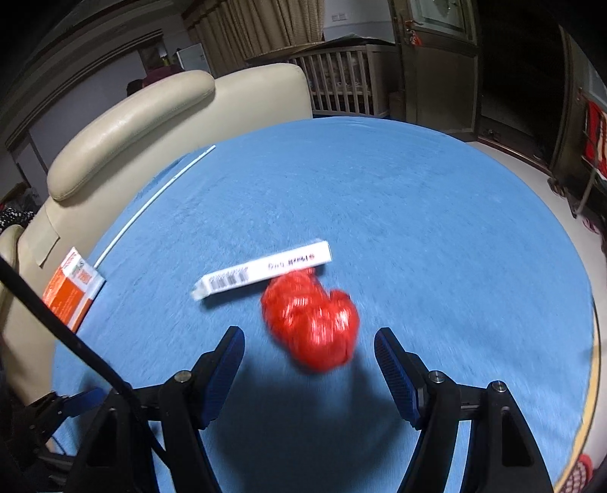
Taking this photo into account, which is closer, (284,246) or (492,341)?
(492,341)

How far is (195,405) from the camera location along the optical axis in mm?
63

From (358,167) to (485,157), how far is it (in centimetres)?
25.1

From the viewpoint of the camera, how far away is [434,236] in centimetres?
20.7

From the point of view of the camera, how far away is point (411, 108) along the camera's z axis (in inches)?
48.61

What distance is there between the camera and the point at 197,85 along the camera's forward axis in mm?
411

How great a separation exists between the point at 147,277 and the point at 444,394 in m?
0.325

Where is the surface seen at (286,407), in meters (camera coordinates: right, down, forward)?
(-0.015, 0.098, 0.142)

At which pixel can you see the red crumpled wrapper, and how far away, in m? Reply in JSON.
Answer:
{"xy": [313, 324], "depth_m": 0.131}

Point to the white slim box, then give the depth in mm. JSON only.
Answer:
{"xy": [262, 271], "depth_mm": 169}

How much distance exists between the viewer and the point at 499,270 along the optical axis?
166mm

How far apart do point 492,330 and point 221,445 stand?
0.743 feet

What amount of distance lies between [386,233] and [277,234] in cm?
11.5

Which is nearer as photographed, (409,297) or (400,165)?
(409,297)

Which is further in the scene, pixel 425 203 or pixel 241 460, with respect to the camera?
pixel 425 203

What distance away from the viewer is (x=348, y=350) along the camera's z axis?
134mm

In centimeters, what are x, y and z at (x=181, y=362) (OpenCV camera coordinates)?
(-11.3, 8.5, 17.6)

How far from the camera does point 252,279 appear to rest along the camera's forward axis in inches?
6.62

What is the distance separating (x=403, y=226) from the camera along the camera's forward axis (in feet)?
0.730
